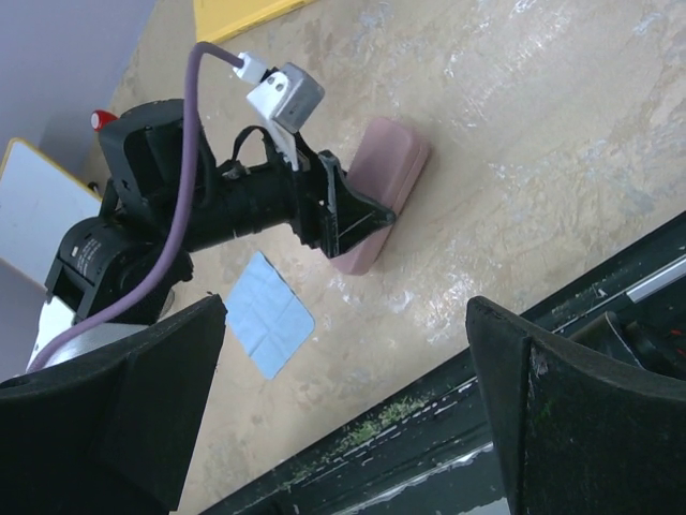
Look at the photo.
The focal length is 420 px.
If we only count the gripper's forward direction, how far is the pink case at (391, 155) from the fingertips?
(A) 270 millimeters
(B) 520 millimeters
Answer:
(A) 270 millimeters
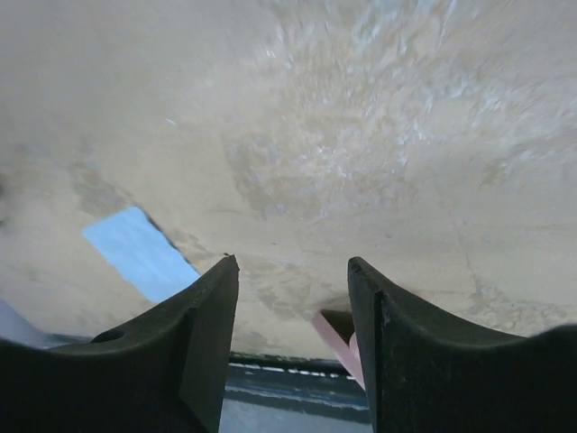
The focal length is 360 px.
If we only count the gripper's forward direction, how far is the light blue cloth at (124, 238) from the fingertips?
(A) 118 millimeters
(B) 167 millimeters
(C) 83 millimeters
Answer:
(B) 167 millimeters
